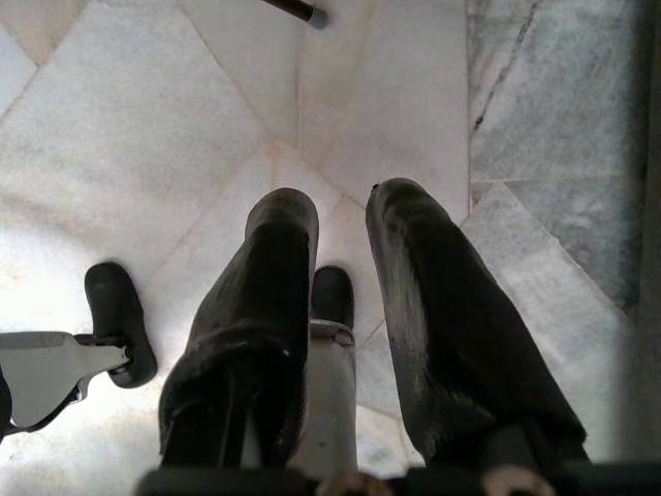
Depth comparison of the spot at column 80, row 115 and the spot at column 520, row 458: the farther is the spot at column 80, row 115.
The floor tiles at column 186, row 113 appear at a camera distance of 633 mm.
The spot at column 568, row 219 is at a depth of 639 mm.
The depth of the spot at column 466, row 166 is 634 mm.
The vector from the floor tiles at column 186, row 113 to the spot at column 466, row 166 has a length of 434 mm.
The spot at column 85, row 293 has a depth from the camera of 656 mm.
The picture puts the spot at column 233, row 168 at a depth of 638 mm.
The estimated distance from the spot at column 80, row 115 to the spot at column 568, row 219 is 767 mm.
